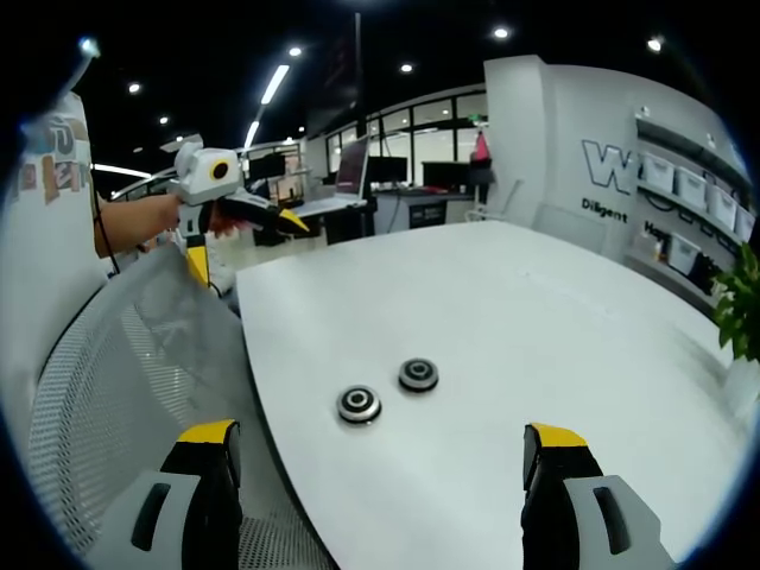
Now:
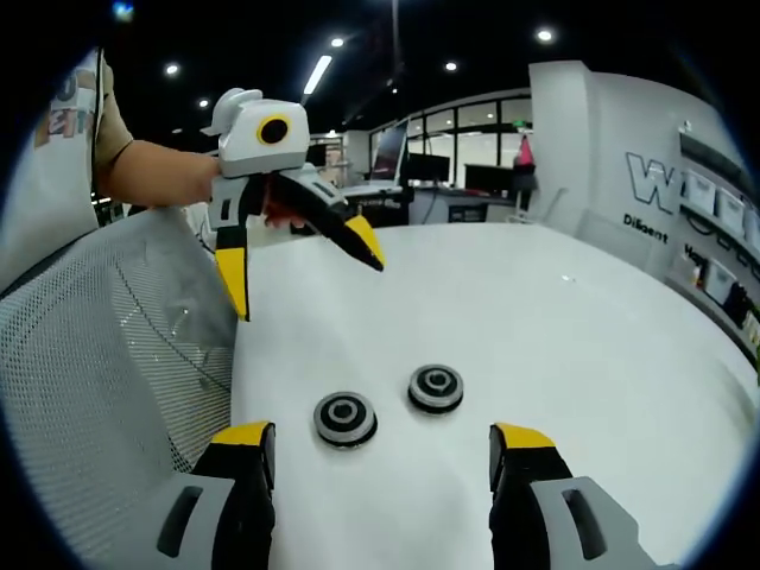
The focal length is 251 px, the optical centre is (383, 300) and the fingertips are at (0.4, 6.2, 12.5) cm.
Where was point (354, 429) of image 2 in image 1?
[367, 410]
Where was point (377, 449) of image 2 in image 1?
[383, 422]
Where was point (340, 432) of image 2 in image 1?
[357, 413]
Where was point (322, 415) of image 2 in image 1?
[343, 402]
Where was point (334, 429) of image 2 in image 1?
[352, 411]
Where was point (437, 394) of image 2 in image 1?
[420, 379]
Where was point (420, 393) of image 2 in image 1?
[408, 379]
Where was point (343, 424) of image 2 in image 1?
[359, 407]
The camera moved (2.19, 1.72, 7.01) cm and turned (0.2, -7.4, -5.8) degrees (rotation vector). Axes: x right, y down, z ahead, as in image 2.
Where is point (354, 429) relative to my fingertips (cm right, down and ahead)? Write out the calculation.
In image 1: (367, 410)
Lens distortion: small
With the camera's turn undone = (367, 410) rotated by (-0.2, 7.4, 5.8) degrees = (388, 410)
Parallax in x = 388 − 354 = 34 px
Pixels from centre = 388 − 383 = 5 px
Depth = (focal length × move right − pixels from centre × move ahead) / parallax = (251 × 2.19 − 5 × 7.01) / 34 = (549.69 − 35.05) / 34 = 514.64 / 34 = 15.1 cm
Right of the camera ≈ -1.9 cm
Down from the camera ≈ 8.6 cm
Offset = (right, down, depth) − fingertips = (-1.9, 8.6, 15.1) − (0.4, 6.2, 12.5) = (-2.3, 2.4, 2.6) cm
Would closing now pinch that exact spot? no
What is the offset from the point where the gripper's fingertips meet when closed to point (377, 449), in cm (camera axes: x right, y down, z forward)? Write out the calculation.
In image 1: (383, 422)
Lens distortion: large, but it has little effect on this depth
With the camera's turn undone = (383, 422) rotated by (-0.2, 7.4, 5.8) degrees = (403, 425)
Parallax in x = 403 − 377 = 26 px
Pixels from centre = 403 − 383 = 20 px
Depth = (focal length × move right − pixels from centre × move ahead) / parallax = (251 × 2.19 − 20 × 7.01) / 26 = (549.69 − 140.2) / 26 = 409.49 / 26 = 15.7 cm
Right of the camera ≈ -0.5 cm
Down from the camera ≈ 10.6 cm
Offset = (right, down, depth) − fingertips = (-0.5, 10.6, 15.7) − (0.4, 6.2, 12.5) = (-0.9, 4.4, 3.2) cm
Would closing now pinch that exact spot? no
